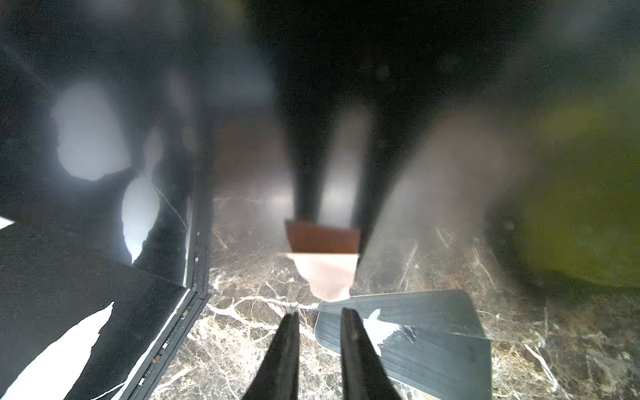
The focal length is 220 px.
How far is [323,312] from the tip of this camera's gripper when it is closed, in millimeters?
270

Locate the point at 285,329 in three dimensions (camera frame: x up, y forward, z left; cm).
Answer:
(-4.5, 8.1, 1.0)

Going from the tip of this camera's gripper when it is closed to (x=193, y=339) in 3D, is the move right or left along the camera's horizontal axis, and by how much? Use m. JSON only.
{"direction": "left", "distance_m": 0.171}

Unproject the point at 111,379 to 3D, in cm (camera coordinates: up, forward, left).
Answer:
(-21.4, 27.6, 25.0)

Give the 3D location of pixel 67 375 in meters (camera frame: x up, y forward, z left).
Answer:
(-0.167, 0.220, 0.243)

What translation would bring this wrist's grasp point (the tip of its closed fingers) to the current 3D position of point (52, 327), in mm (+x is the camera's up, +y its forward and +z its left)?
(-55, 94, 221)

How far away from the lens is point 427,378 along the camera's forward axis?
31.4 cm

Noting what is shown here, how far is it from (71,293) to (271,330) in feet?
0.744

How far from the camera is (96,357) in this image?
0.244m

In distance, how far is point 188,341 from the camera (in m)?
0.315

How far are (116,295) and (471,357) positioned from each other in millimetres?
466

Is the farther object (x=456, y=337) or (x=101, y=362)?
(x=456, y=337)

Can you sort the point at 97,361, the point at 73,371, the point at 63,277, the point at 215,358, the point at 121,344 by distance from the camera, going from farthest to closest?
the point at 215,358 → the point at 121,344 → the point at 97,361 → the point at 73,371 → the point at 63,277

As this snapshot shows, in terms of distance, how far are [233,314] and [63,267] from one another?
0.678ft

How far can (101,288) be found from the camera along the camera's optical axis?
0.219m

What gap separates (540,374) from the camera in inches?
13.23

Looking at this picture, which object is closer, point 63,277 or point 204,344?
point 63,277

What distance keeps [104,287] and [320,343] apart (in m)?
0.266

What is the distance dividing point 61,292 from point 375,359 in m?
0.258

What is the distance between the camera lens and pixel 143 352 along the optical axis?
11.82 inches

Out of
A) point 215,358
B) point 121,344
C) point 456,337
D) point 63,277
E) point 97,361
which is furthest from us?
point 456,337

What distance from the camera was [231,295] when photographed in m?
0.343

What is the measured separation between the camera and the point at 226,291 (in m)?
0.346

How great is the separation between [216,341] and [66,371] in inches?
5.78

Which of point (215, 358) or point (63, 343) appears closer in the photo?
point (63, 343)

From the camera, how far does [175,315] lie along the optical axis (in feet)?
1.050
